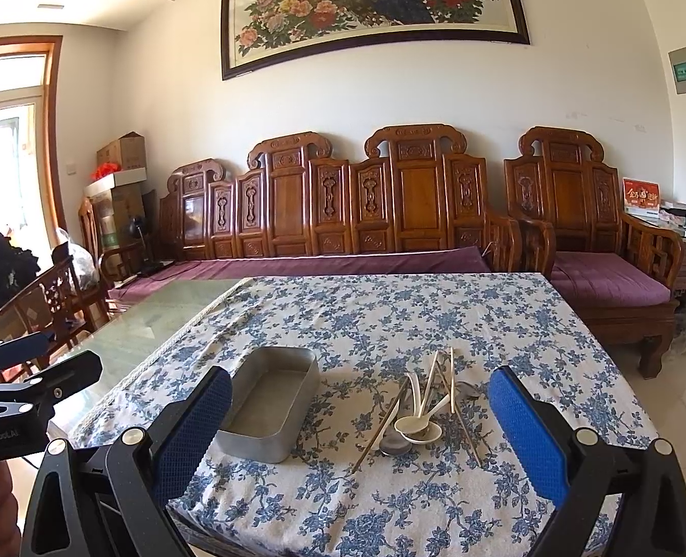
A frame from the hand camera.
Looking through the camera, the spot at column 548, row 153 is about 126 centimetres away.
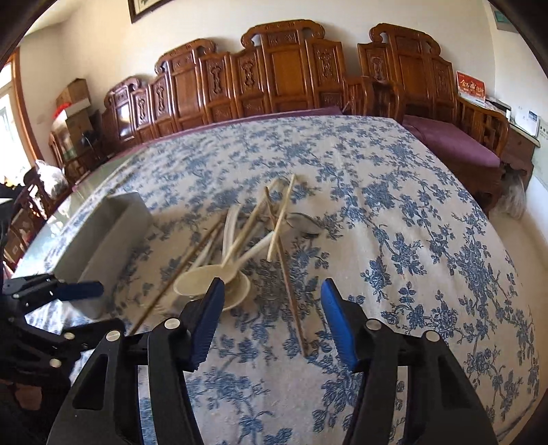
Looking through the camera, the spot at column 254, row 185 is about 33 centimetres away.
